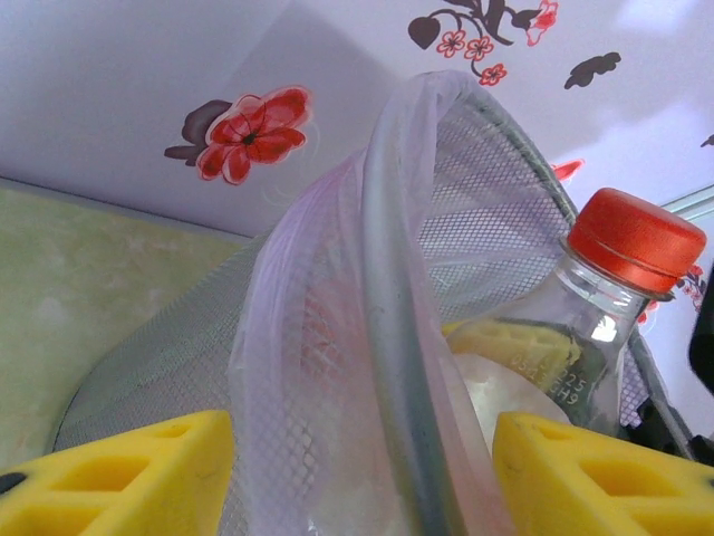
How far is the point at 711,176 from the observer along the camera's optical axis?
23.41 inches

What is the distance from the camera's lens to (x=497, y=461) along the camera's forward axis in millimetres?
91

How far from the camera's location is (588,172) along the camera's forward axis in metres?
0.508

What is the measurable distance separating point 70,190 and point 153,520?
0.352 m

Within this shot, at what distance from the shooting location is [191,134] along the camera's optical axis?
1.039 ft

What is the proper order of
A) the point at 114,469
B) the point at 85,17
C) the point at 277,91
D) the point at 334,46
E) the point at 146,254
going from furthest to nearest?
the point at 146,254 → the point at 277,91 → the point at 334,46 → the point at 85,17 → the point at 114,469

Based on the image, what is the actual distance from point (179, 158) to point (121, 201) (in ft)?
0.241

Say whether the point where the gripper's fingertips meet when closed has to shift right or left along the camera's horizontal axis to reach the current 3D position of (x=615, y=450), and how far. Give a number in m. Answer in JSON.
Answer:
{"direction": "right", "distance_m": 0.041}

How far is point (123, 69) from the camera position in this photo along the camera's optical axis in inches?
10.09

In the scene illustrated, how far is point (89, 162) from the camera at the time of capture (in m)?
0.317

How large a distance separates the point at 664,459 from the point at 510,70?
32.4cm

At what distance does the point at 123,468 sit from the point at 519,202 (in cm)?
22.8

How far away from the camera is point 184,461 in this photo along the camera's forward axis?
0.231 feet

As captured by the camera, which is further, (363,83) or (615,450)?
(363,83)

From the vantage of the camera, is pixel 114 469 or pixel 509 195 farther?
pixel 509 195

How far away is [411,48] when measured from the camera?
0.950 ft

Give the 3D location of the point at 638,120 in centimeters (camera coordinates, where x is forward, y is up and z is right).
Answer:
(42.9, 14.6, 27.9)

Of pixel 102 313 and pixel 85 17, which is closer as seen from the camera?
pixel 85 17

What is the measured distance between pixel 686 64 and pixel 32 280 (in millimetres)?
530

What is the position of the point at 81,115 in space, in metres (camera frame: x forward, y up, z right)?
(0.279, 0.098, -0.177)

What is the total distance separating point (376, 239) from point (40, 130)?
0.969 feet

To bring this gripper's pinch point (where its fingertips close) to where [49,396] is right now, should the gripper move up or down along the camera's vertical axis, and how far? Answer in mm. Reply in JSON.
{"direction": "down", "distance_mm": 50}

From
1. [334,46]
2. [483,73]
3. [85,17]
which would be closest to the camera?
[85,17]

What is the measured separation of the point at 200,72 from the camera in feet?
0.885

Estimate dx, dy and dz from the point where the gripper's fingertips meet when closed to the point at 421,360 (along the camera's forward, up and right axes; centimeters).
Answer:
(-1.5, 1.3, 1.1)

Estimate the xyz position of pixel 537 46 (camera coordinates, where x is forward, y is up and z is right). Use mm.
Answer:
(312, 159, 129)

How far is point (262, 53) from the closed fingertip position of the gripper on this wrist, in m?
0.244
